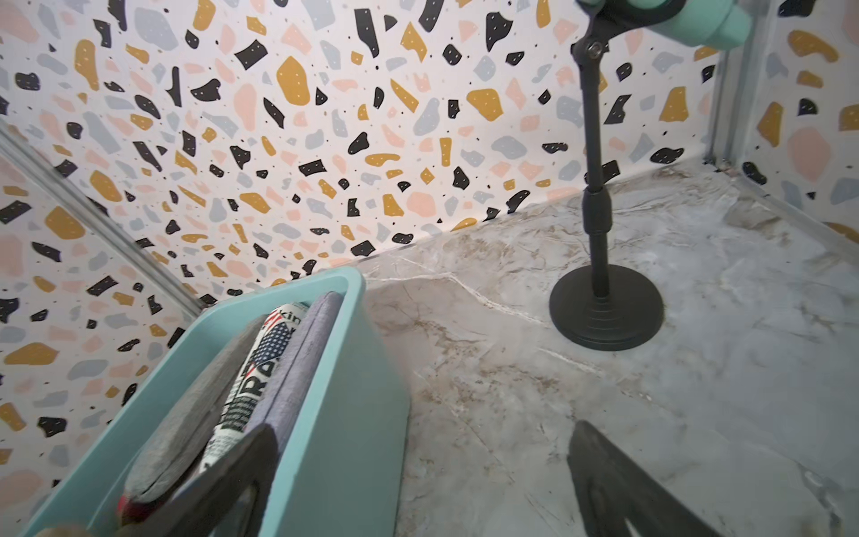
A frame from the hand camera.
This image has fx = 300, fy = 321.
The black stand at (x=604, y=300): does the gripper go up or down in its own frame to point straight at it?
It's down in the gripper's frame.

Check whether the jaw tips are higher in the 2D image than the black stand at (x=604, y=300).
No.

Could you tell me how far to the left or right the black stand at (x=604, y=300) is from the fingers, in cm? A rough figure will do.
Maybe 20 centimetres right.

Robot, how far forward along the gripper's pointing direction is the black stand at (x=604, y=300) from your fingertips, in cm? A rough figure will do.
Something like 22 centimetres.

